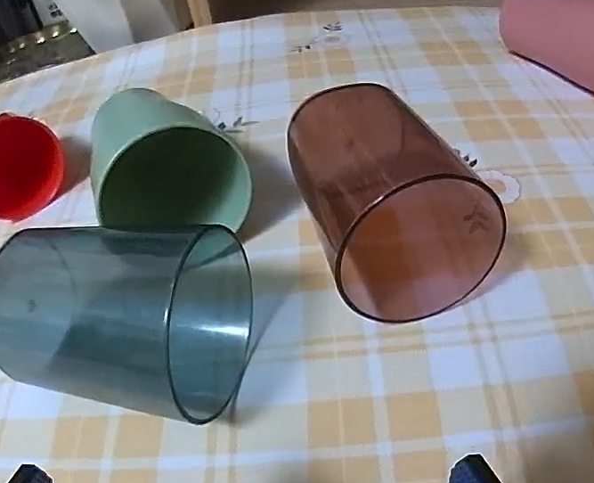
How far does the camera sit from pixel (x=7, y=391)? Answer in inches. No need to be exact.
around 9 inches
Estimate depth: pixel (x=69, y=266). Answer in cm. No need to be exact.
around 18 centimeters
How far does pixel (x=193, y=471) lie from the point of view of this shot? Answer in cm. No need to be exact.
around 18 centimeters
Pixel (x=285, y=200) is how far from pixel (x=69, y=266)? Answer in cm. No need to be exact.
around 14 centimeters
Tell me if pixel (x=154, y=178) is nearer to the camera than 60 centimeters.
yes
